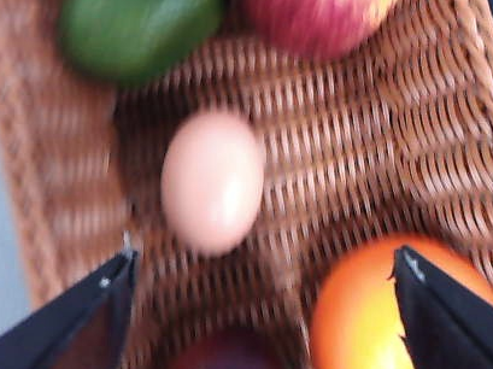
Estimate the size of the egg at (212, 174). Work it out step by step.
Actual size ≈ 6.0 cm
Edges: (201, 254), (222, 112)
Size in the image = sqrt((222 - 201)^2 + (254 - 112)^2) = 144 px
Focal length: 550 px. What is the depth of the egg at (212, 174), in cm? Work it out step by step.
Depth = focal length * actual size / size in the image = 550 * 6.0 / 144 = 22.9 cm
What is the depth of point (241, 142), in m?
0.23
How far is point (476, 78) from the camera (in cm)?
22.0
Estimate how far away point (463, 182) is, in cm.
23.4
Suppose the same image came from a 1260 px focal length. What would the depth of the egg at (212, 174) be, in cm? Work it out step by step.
Depth = focal length * actual size / size in the image = 1260 * 6.0 / 144 = 52.5 cm
